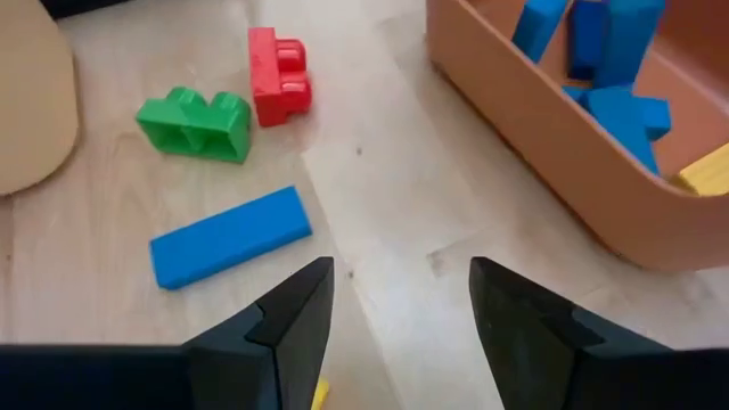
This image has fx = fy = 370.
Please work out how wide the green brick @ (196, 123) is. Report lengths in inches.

1.7 in, roughly.

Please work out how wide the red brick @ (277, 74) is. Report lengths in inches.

1.5 in, roughly.

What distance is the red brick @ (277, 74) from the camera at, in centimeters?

Around 24.0 cm.

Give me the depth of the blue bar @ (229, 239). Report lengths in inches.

Depth: 8.3 in.

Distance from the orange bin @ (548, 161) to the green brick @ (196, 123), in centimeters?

roughly 21.2 cm

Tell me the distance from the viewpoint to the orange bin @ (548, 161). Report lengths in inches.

Approximately 8.4 in.

